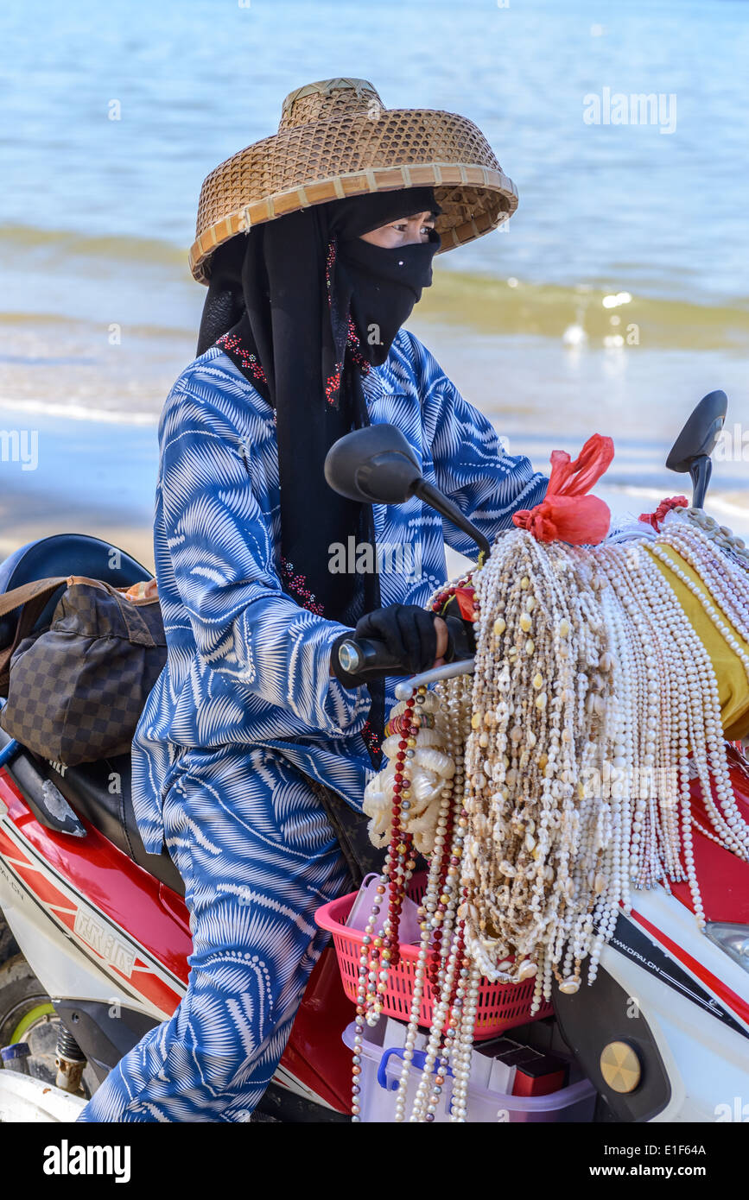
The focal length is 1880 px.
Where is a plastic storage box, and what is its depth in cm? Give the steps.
Position in the image: (478, 1095)
Endpoints: (360, 1074), (591, 1115)
Apparent span = √((591 − 360)² + (1115 − 1074)²) = 235 px
True span ≈ 28.2 cm
Distance from the camera = focal length × true span ÷ apparent span = 1880 × 28.2 ÷ 235 = 225.6 cm
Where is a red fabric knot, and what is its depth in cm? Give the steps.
Position in the image: (572, 498)
Endpoints: (551, 540), (601, 436)
Apparent span = √((601 − 551)² + (540 − 436)²) = 115 px
True span ≈ 13.0 cm
Distance from the camera = focal length × true span ÷ apparent span = 1880 × 13.0 ÷ 115 = 212.5 cm
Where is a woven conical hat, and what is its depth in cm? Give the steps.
Position in the image: (353, 163)
Endpoints: (204, 182), (492, 154)
Apparent span = √((492 − 204)² + (182 − 154)²) = 289 px
True span ≈ 37.8 cm
Distance from the camera = focal length × true span ÷ apparent span = 1880 × 37.8 ÷ 289 = 245.9 cm
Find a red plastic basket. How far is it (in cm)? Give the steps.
Position in the image: (403, 975)
Endpoints: (314, 918), (540, 1019)
Apparent span = √((540 − 314)² + (1019 − 918)²) = 248 px
True span ≈ 29.4 cm
Distance from the camera = focal length × true span ÷ apparent span = 1880 × 29.4 ÷ 248 = 222.9 cm
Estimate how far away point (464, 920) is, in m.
2.118
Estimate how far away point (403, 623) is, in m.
2.053
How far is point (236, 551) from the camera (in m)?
2.361
